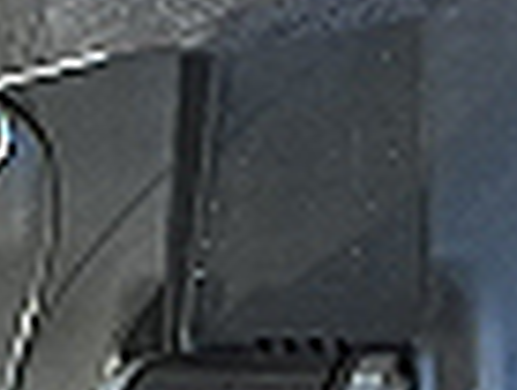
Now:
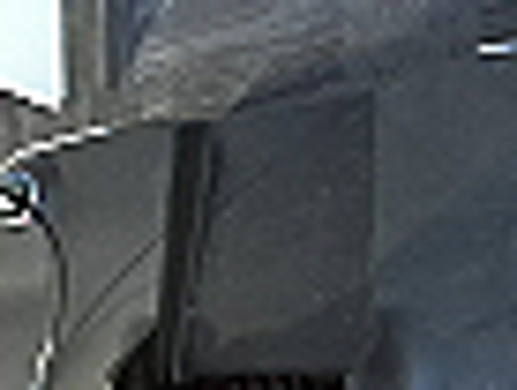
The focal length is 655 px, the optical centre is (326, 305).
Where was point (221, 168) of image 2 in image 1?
[230, 107]
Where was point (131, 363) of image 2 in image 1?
[138, 328]
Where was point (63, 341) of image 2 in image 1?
[48, 305]
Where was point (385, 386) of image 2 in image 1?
[450, 350]
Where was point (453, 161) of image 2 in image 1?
out of view
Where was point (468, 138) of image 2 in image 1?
out of view
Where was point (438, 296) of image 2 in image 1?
[509, 247]
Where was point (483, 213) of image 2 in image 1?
out of view
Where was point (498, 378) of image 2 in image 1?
out of view
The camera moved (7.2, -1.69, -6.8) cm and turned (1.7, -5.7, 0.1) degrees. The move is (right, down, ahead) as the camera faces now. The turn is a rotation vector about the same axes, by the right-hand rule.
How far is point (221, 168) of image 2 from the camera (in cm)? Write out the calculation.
Same point in image 1: (230, 107)
Lens distortion: small
Without the rotation = (230, 107) rotated by (-1.7, 5.7, -0.1) degrees = (296, 130)
Disparity in x = 296 - 221 = 75 px
Pixels from centre = 296 - 326 = -30 px
Depth = (focal length × move right - pixels from centre × move ahead) / disparity = (655 × 7.2 - (-30) × (-6.8)) / 75 = (4716 - 204) / 75 = 4512 / 75 = 60.2 cm
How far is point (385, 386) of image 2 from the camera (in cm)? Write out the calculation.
Same point in image 1: (450, 350)
Lens distortion: small
Without the rotation = (450, 350) rotated by (-1.7, 5.7, -0.1) degrees = (520, 371)
Disparity in x = 520 - 385 = 135 px
Pixels from centre = 520 - 326 = 194 px
Depth = (focal length × move right - pixels from centre × move ahead) / disparity = (655 × 7.2 - 194 × (-6.8)) / 135 = (4716 - (-1319.2)) / 135 = 6035.2 / 135 = 44.7 cm
